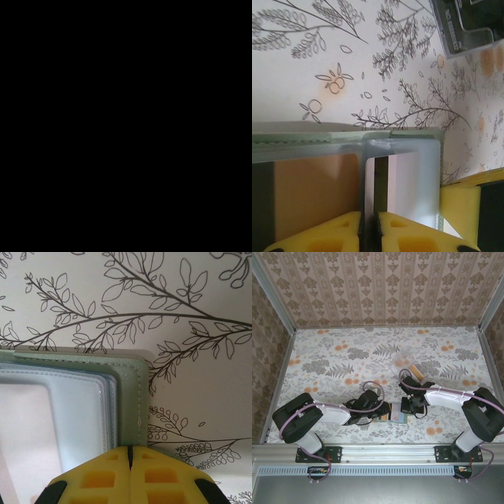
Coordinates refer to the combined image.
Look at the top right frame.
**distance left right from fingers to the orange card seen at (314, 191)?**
Left: 22 millimetres.

